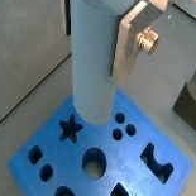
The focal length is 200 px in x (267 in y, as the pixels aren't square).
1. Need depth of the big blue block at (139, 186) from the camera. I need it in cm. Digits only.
33.2
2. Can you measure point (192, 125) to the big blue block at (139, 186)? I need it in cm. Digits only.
17.4
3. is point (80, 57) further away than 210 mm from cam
No
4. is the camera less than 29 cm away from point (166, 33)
No
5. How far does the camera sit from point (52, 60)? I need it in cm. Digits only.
47.5
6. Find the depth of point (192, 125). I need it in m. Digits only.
0.428
